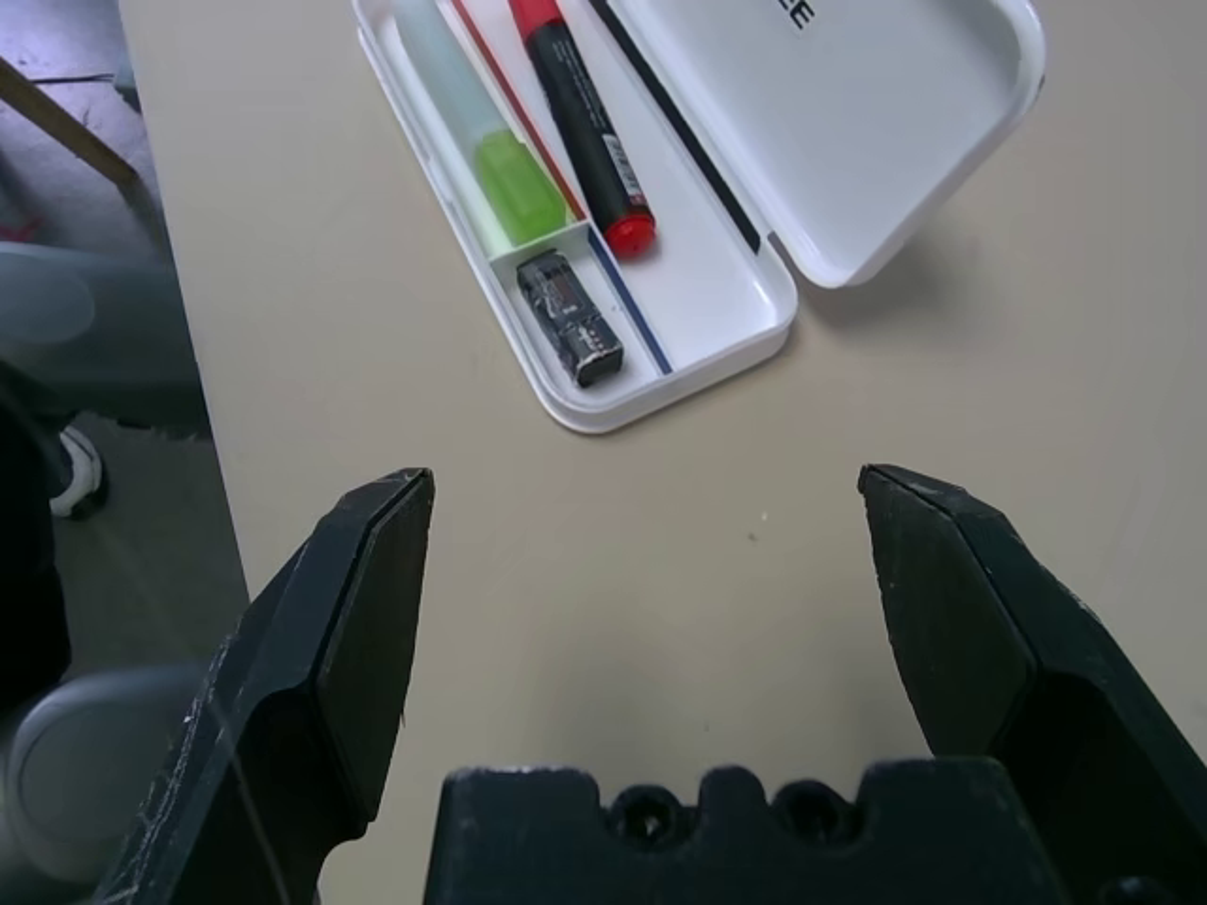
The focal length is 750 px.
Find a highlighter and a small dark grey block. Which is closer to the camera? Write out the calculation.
Highlighter: pixel (468, 123), depth ≈ 26.1 cm
Small dark grey block: pixel (570, 319), depth ≈ 23.4 cm
Comparison: 23.4 < 26.1
Closer: small dark grey block
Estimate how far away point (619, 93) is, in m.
0.270
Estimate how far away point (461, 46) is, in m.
0.274
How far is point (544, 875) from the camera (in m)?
0.055
